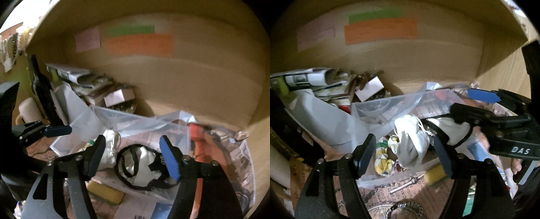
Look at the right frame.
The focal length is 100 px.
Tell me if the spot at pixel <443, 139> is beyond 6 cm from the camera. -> yes
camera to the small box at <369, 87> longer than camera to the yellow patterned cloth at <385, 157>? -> yes
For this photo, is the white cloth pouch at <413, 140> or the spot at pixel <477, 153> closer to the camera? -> white cloth pouch at <413, 140>
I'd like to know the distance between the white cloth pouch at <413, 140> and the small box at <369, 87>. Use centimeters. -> 16.9
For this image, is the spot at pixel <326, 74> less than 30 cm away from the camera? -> yes
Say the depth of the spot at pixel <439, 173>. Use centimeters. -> 14.1
